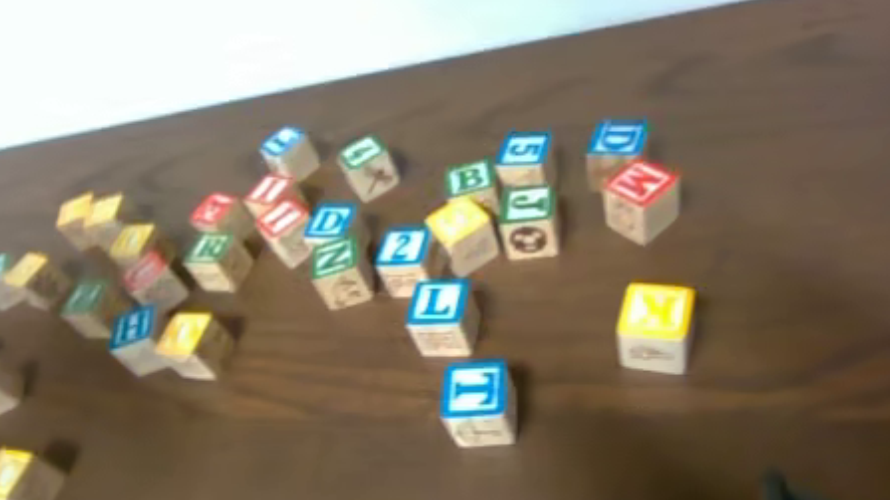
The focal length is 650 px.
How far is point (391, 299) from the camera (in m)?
0.402
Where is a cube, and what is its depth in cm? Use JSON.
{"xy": [445, 317], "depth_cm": 33.9}
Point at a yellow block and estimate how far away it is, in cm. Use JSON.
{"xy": [656, 311], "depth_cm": 30.1}
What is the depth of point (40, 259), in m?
0.504
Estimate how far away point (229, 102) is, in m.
0.630
